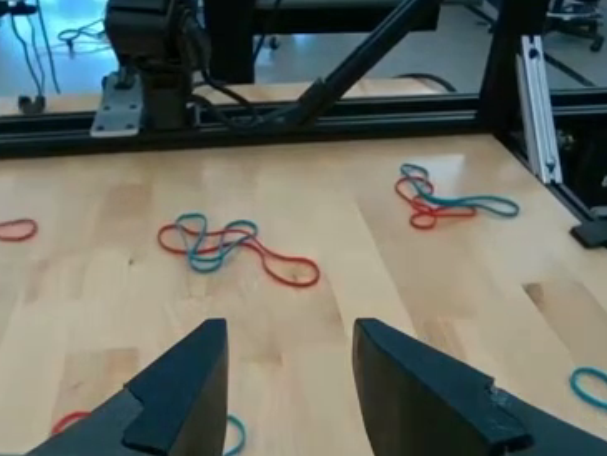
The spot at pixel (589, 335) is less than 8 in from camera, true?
no
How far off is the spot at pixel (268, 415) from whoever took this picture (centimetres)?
roughly 31.1 cm
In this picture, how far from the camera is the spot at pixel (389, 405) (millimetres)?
roughly 86 mm
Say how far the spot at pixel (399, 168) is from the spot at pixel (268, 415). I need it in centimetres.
roughly 32.2 cm
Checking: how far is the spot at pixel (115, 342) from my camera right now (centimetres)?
roughly 34.8 cm
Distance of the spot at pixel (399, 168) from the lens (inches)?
roughly 22.0 in
